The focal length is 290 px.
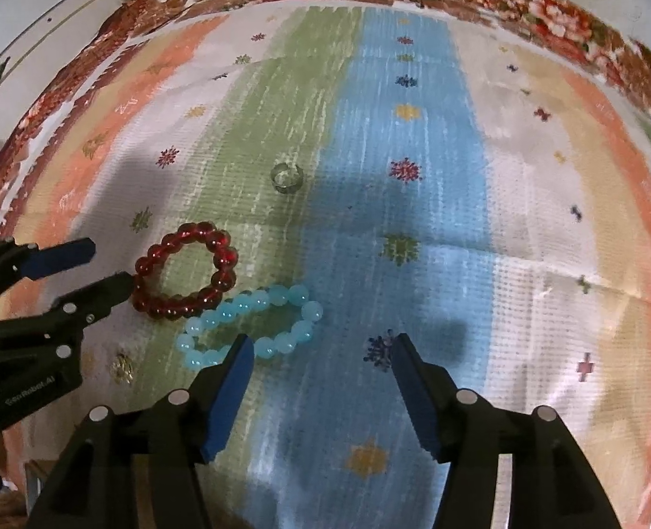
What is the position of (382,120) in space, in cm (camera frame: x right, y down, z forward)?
(4.4, -11.2, 20.3)

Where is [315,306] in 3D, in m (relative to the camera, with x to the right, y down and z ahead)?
(-0.005, 0.022, 0.155)

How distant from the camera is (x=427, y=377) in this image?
0.086 meters

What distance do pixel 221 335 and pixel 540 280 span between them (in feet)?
0.647

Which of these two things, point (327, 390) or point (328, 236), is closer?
point (327, 390)

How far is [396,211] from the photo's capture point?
0.564ft

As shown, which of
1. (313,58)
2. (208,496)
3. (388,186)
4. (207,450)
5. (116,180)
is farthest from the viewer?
(313,58)

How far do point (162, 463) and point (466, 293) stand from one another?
0.159 m

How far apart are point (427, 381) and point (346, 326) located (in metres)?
0.070

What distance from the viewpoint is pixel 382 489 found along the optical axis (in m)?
0.113

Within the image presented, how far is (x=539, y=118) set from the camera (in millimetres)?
201

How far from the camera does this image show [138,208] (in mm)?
192

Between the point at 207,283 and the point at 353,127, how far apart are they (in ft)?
0.496

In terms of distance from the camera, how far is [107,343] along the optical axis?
0.152m

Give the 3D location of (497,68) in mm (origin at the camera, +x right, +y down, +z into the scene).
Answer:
(205, -234, 241)

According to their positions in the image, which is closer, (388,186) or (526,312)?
(526,312)

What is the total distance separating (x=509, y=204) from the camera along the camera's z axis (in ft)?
0.550

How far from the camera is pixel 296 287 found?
0.159m

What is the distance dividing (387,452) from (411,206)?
0.467 feet

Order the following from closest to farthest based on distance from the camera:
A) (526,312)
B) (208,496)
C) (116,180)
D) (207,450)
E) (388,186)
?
(207,450) < (208,496) < (526,312) < (388,186) < (116,180)

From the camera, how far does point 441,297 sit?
0.151 meters

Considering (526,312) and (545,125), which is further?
(545,125)

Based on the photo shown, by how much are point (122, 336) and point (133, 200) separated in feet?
0.361
